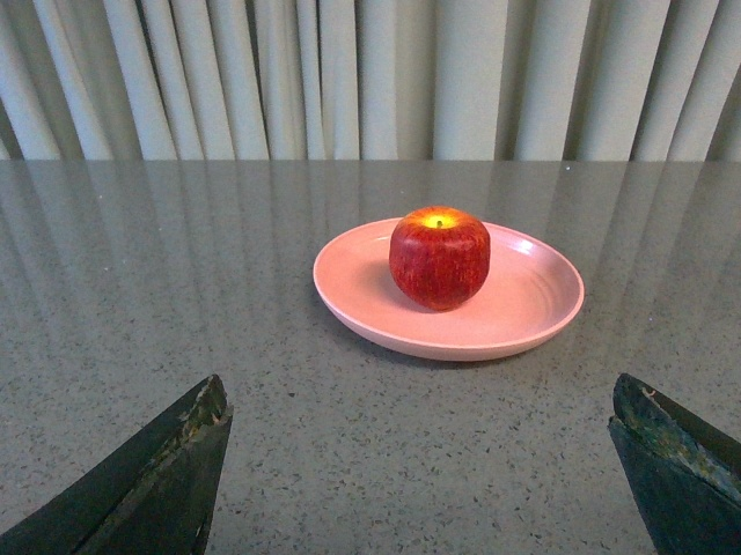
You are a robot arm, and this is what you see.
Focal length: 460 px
Side of the plate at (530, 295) with respect to the end effector: left or right?
right
How far sideways must you move the gripper to be aligned with the apple?
right: 37 millimeters
What's the along-axis gap between the gripper tips and the apple?
194 millimeters
What's the approach-axis offset to the plate from the fingertips?
222 millimeters
